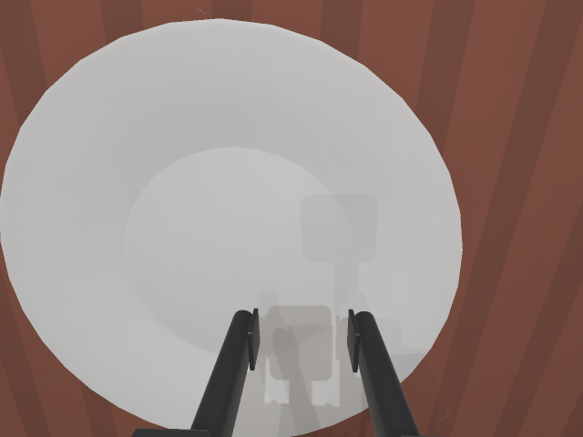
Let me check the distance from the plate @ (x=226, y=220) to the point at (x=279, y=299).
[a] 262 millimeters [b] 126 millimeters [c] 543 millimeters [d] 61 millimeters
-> d
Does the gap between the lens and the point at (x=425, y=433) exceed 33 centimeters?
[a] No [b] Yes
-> a
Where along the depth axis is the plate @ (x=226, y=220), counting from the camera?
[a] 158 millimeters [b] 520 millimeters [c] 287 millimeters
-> a
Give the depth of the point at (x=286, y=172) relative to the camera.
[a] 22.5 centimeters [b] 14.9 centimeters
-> b
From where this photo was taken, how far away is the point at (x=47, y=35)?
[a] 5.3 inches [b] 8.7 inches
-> a
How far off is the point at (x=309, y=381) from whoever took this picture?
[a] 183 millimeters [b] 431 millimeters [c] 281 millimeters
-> a
